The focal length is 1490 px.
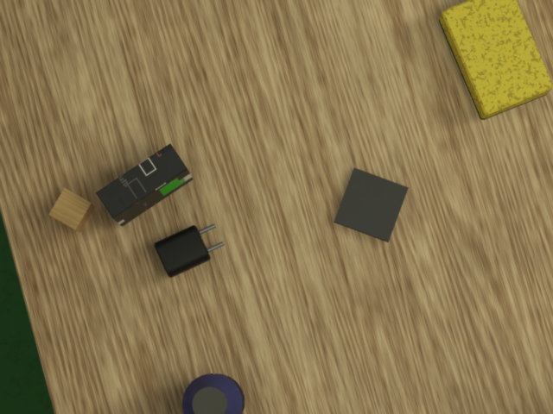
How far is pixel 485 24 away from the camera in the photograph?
55.81 inches

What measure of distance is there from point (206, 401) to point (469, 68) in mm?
407

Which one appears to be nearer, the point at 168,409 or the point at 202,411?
the point at 202,411

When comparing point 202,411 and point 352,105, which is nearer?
point 202,411

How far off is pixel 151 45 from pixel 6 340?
3.010 ft

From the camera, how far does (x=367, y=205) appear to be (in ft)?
4.67

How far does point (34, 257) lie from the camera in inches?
56.40

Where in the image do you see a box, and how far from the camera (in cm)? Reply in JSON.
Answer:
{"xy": [144, 185], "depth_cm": 136.3}

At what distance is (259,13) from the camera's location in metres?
1.46

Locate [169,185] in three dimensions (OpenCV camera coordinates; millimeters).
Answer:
(-100, -20, 1389)

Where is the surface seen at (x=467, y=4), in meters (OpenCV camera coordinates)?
(0.182, -0.194, 1.420)

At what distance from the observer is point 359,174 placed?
1.43m

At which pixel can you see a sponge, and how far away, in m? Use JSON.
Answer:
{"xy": [495, 54], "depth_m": 1.414}

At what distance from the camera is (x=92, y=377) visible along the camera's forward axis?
1.42m

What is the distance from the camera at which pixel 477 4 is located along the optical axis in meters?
1.42

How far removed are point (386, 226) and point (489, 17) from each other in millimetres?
222

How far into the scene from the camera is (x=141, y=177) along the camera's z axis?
1364 mm

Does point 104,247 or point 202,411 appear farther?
point 104,247

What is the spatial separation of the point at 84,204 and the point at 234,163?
0.15 m
